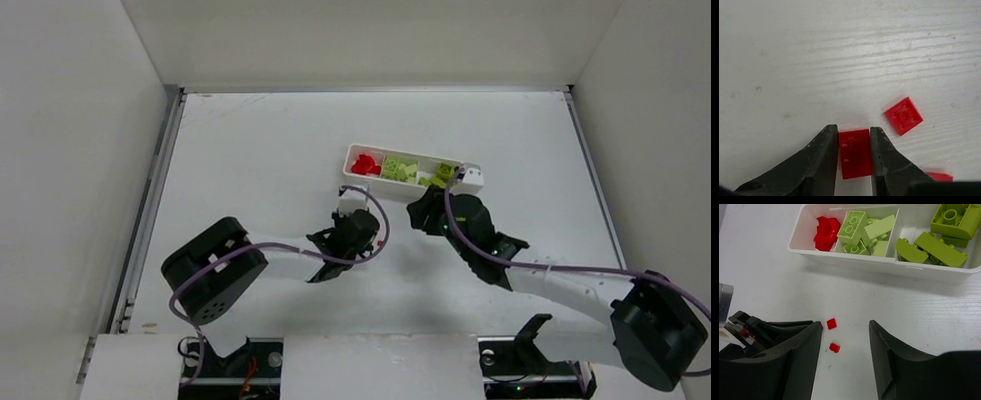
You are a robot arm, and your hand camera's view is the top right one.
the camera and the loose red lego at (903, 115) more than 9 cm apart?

yes

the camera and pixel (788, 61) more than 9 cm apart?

yes

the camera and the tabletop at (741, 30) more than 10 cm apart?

yes

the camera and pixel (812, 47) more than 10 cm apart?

yes

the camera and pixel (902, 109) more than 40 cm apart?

no

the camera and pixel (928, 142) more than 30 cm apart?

no

